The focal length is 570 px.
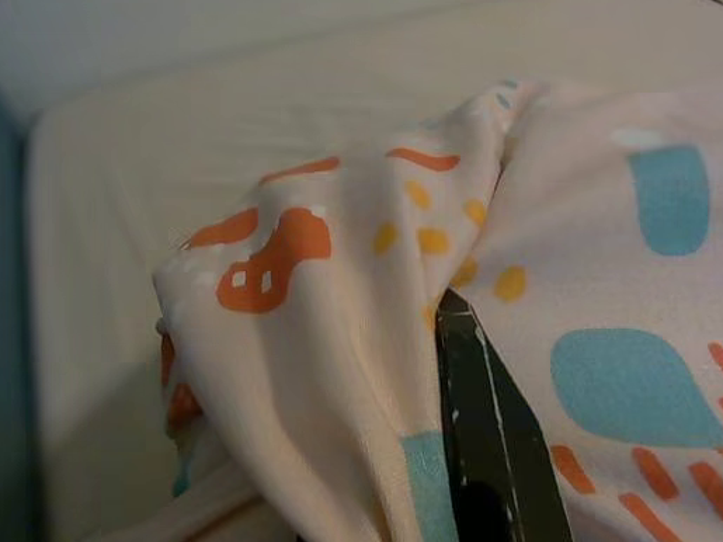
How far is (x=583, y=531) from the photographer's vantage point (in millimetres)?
82

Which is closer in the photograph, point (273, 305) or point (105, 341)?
point (273, 305)

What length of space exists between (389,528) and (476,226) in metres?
0.068

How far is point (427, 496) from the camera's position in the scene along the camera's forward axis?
0.070 m

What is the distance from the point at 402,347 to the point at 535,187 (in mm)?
62

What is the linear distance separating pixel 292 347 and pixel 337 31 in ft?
2.722

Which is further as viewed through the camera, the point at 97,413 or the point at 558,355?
the point at 97,413

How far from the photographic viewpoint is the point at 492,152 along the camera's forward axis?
13.1 centimetres

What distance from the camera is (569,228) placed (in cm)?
12.4

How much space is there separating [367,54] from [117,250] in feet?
1.488

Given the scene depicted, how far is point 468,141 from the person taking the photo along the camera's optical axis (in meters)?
0.132

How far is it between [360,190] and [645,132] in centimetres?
7.7

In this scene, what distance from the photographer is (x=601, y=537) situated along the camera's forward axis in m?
0.081

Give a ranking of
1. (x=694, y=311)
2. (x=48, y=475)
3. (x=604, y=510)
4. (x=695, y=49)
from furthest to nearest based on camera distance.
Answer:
(x=695, y=49) → (x=48, y=475) → (x=694, y=311) → (x=604, y=510)

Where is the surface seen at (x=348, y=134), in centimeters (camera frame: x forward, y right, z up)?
(69.3, -1.5, 16.7)

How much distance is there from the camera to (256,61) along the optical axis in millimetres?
796

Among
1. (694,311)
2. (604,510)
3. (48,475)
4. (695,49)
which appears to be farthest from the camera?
(695,49)

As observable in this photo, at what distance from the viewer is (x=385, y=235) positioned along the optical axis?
104 millimetres

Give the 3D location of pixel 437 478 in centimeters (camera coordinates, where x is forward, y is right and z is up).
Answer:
(7.2, 0.9, -2.6)

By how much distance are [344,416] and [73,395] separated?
444 millimetres

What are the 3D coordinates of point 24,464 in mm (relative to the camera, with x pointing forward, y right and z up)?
(431, -247, -142)

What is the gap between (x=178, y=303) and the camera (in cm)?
10.3

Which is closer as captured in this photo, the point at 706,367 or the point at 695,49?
the point at 706,367
